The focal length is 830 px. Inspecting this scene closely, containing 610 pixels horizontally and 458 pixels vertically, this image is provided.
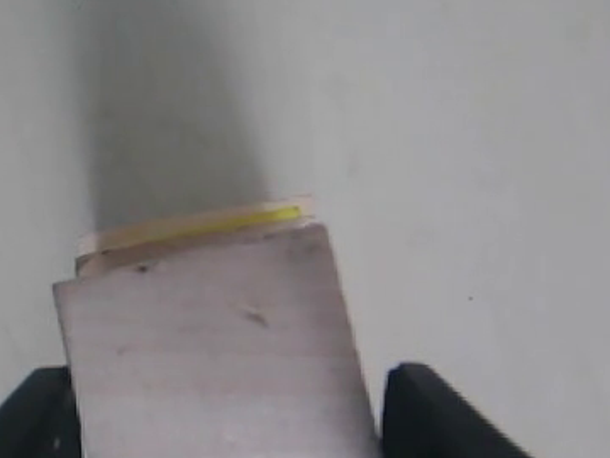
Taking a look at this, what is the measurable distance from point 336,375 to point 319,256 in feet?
0.057

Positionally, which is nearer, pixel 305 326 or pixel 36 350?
pixel 305 326

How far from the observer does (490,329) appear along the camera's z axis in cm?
37.1

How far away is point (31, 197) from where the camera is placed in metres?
0.353

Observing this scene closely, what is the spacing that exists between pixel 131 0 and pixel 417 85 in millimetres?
137

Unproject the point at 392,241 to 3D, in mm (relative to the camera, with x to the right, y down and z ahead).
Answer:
(38, 5, 372)

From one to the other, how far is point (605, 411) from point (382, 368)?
95 mm

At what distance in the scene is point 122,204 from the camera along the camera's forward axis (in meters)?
0.358

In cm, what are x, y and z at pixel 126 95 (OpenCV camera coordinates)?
(-8.0, -6.0, 36.7)

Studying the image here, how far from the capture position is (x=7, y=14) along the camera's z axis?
0.366 meters

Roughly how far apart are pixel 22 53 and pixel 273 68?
0.114m

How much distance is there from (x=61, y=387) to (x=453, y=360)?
275 mm

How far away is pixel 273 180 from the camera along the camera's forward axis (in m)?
0.370

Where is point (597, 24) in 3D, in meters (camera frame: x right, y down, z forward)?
(0.136, -0.096, 0.406)

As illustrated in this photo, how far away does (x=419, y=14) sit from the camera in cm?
39.4

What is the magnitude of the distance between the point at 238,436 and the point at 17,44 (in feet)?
0.965

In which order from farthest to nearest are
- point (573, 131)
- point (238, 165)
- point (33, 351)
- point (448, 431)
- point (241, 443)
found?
point (573, 131), point (238, 165), point (33, 351), point (241, 443), point (448, 431)

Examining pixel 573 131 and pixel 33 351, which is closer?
pixel 33 351

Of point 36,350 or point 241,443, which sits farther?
point 36,350

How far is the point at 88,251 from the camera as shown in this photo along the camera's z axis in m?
0.349

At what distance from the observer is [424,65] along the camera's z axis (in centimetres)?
38.9

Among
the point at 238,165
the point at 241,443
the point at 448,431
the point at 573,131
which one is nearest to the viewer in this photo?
the point at 448,431

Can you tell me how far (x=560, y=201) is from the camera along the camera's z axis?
38.7 centimetres
